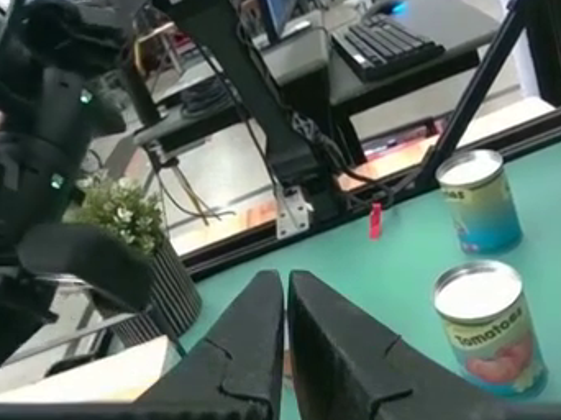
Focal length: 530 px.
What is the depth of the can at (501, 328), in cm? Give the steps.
True size ≈ 6.2 cm
Edges: (450, 343), (531, 320)
Apparent size = √((531 - 450)² + (343 - 320)²) = 84 px
Distance from the camera = focal length × true size / apparent size = 530 × 6.2 / 84 = 39.1 cm
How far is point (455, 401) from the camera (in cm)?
5.8
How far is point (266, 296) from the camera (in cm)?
9.0
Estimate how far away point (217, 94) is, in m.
1.177
